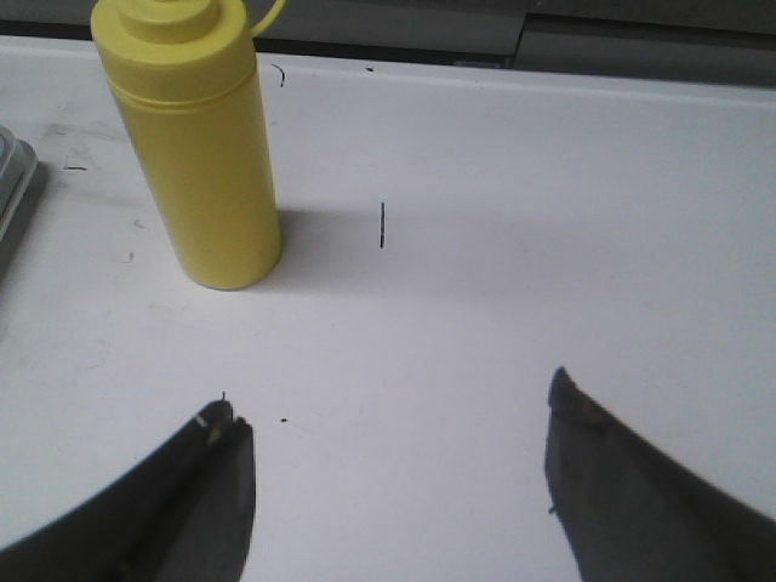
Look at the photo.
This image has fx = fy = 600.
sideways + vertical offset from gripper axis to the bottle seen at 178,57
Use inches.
3.2 to the left, 2.7 up

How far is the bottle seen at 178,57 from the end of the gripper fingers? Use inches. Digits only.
7.0

